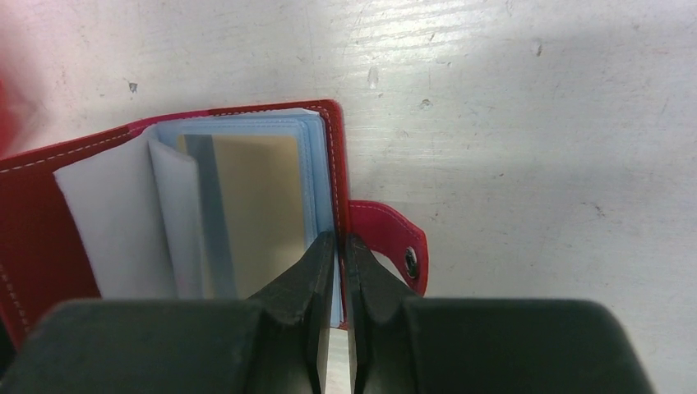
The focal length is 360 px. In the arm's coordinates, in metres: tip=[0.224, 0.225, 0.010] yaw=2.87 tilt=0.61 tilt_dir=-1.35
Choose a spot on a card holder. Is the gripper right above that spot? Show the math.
Card holder: at (47, 275)
Spot straight below the gripper: (338, 240)
Gap right in the image ≈ -0.077 m
Gap up in the image ≈ 0.005 m (measured in the arm's xy plane; from this camera angle, the point appears below the landing spot)
Image right, in the arm's axes = (cos(yaw), sin(yaw)) = (cos(2.87), sin(2.87)) = (-0.963, 0.268)
Image up, in the arm's axes = (-sin(yaw), cos(yaw)) = (-0.268, -0.963)
Move = gap right × image right + gap up × image up = -0.077 × (-0.963, 0.268) + 0.005 × (-0.268, -0.963) = (0.073, -0.025) m
Goal = tip + move = (0.224, 0.225) + (0.073, -0.025) = (0.297, 0.200) m
Length of the move = √(0.073² + (-0.025)²) = 0.077 m
Lined up (within 0.02 m)? 0.077 ≥ 0.02, so no
